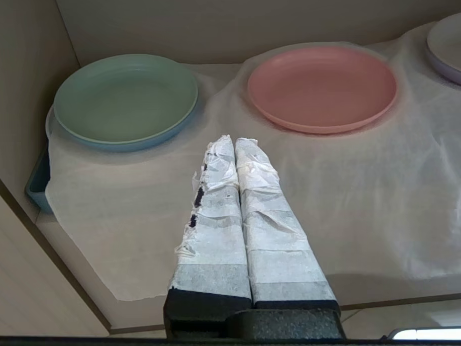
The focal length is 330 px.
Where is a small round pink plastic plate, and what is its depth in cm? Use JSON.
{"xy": [323, 87], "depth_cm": 47.3}
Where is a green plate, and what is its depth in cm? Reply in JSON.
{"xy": [126, 97], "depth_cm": 48.2}
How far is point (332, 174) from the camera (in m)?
0.402
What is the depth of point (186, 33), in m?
0.611
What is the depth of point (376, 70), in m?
0.465
